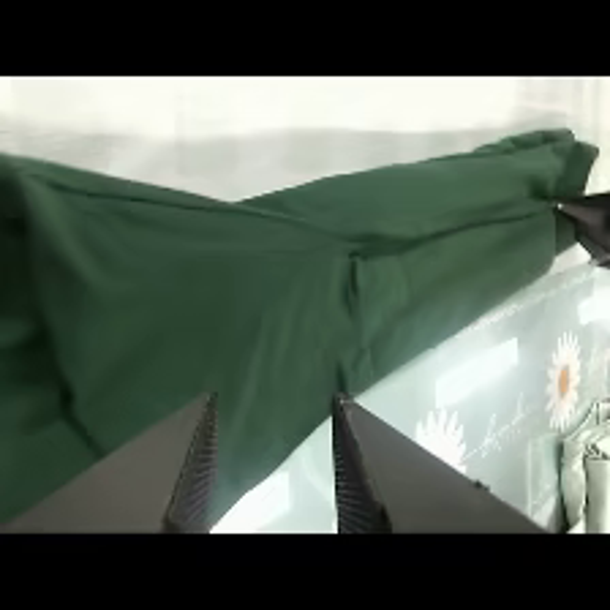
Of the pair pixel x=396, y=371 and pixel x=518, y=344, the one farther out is pixel x=518, y=344.
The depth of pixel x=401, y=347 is 18.3in.
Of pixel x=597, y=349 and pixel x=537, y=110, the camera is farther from pixel x=597, y=349.
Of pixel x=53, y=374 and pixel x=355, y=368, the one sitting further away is pixel x=355, y=368.
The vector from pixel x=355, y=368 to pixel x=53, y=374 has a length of 8.3in.
